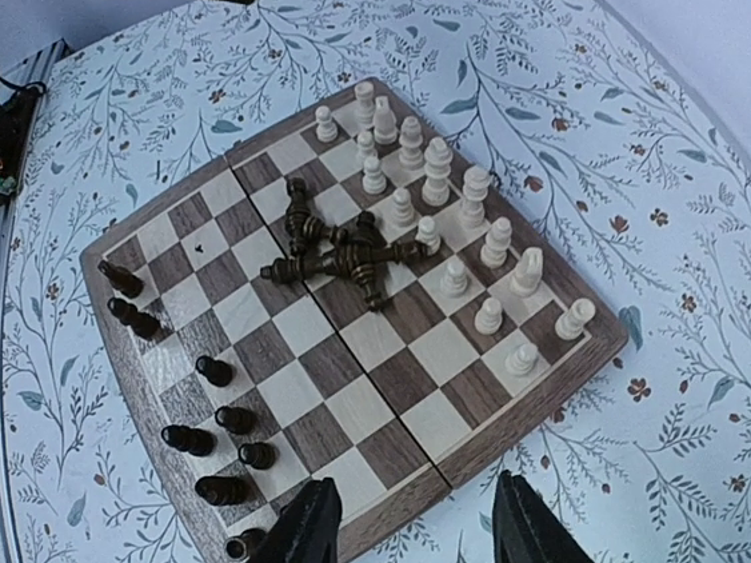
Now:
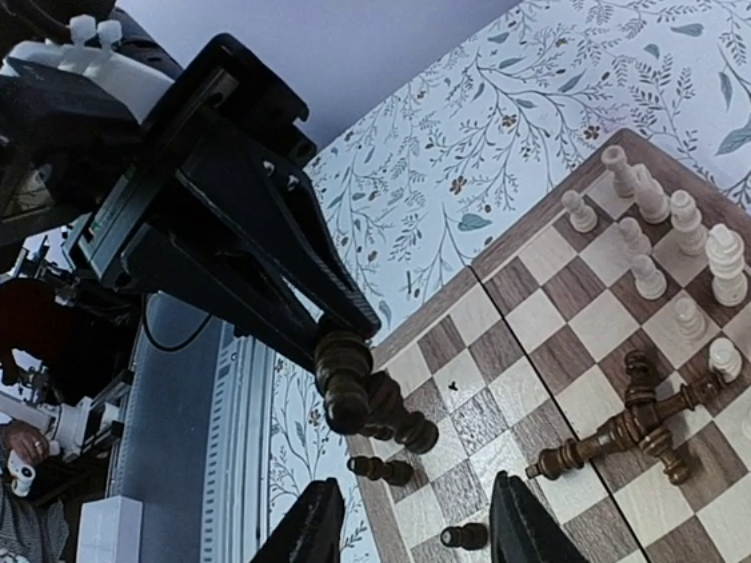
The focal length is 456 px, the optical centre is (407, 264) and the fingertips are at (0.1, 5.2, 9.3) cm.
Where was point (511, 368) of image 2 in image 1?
[252, 235]
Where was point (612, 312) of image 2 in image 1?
[341, 200]
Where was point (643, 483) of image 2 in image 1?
[363, 322]
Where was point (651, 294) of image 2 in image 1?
[374, 189]
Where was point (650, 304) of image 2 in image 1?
[371, 197]
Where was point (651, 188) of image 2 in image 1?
[389, 114]
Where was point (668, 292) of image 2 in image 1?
[387, 191]
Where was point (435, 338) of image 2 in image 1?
[185, 210]
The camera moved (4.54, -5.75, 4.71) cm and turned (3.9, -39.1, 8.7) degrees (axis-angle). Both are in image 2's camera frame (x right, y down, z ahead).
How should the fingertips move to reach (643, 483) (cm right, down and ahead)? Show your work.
In image 1: (363, 322)
Lens distortion: too large to triangulate
Depth ≈ 17.0 cm
Right of the camera ≈ 10.6 cm
Down from the camera ≈ 9.9 cm
From the fingertips = (right, down, depth) - fingertips = (10.6, 9.9, 17.0) - (0.1, 5.2, 9.3) = (10.5, 4.7, 7.7) cm
Between the fingers? no
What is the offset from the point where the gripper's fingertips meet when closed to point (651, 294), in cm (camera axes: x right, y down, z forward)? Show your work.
In image 1: (374, 189)
Lens distortion: noticeable, but triangulation still works here
Without the rotation = (374, 189) rotated by (-3.9, 39.1, -8.7) degrees = (711, 189)
Disparity in y = 189 - 294 = -105 px
Pixels from centre = 189 - 264 = -75 px
Depth = (focal length * move down - pixels from centre * move ahead) / disparity = (456 * (-5.75) - (-75) * 4.71) / (-105) = (-2622 - (-353.25)) / (-105) = -2268.75 / (-105) = 21.6 cm
Right of the camera ≈ 12.9 cm
Down from the camera ≈ 1.5 cm
From the fingertips = (right, down, depth) - fingertips = (12.9, 1.5, 21.6) - (0.1, 5.2, 9.3) = (12.8, -3.7, 12.3) cm
Between the fingers? no
